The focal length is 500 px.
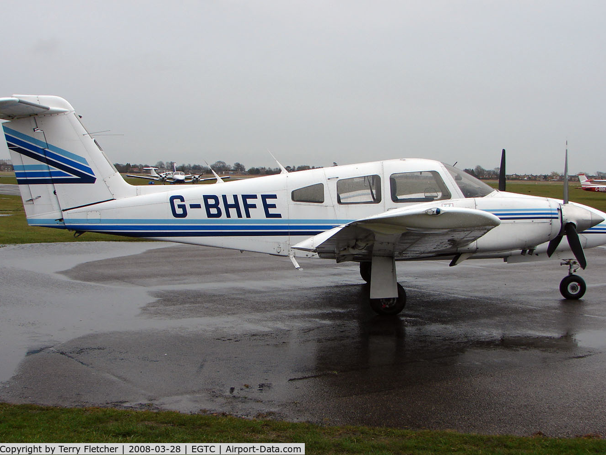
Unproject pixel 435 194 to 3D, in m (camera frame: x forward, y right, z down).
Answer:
(8.80, 2.33, -0.58)

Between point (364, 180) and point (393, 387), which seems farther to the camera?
point (364, 180)

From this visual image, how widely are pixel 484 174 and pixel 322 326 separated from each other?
160ft

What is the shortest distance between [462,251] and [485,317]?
1234mm

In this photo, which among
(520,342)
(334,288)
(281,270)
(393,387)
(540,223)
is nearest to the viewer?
(393,387)

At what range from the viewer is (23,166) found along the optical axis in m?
9.07

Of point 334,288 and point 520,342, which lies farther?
point 334,288

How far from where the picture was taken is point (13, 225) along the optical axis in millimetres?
21260

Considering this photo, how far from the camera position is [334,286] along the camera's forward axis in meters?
11.4

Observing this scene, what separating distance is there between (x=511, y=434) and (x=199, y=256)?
12.2 meters

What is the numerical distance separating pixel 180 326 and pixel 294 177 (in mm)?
3323

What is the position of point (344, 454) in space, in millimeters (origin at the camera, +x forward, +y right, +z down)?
(4041, 335, 1835)

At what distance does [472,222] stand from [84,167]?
273 inches

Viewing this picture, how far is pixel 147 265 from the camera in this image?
13886 millimetres

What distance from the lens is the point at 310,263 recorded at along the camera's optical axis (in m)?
14.7

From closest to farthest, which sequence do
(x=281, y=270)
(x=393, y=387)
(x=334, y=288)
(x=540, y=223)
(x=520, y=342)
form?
(x=393, y=387), (x=520, y=342), (x=540, y=223), (x=334, y=288), (x=281, y=270)

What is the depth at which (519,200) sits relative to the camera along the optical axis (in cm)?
887

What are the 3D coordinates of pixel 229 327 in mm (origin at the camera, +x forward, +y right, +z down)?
(8029, -1180, 1620)

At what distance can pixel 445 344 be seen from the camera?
721 cm

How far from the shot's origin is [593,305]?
9.35m

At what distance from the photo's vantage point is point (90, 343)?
7179mm

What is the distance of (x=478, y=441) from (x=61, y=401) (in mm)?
4140
